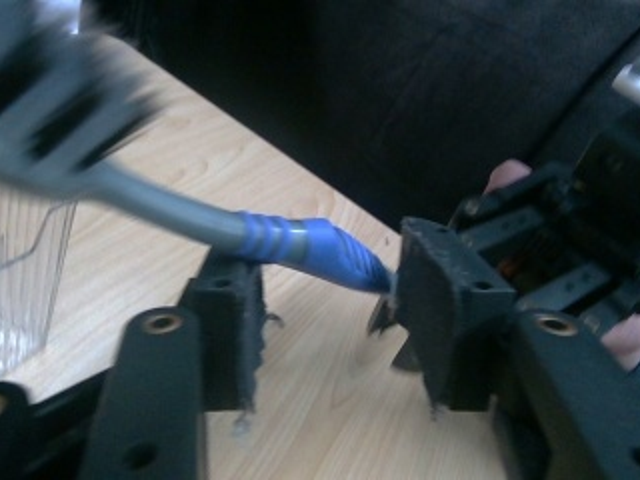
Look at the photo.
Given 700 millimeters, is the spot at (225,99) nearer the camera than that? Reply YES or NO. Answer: NO.
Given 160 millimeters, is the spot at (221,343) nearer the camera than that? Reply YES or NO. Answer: YES.
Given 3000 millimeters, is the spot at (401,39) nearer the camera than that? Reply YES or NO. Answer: YES.
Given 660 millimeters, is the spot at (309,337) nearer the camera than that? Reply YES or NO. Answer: YES.
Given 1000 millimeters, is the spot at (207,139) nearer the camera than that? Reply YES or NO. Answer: YES.
